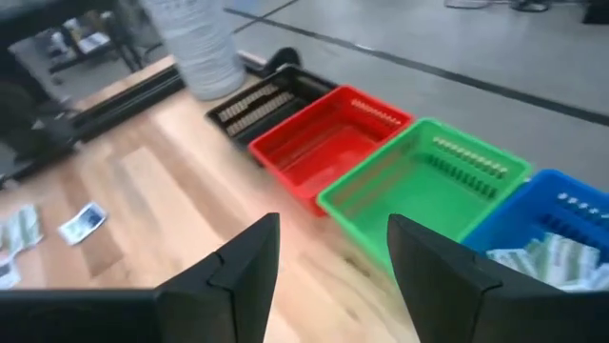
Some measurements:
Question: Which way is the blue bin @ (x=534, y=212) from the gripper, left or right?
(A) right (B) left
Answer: A

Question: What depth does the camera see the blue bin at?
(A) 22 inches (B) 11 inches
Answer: B

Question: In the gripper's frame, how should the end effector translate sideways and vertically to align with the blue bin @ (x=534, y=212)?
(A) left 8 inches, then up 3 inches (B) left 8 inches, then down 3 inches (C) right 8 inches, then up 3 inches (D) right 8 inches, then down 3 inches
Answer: D

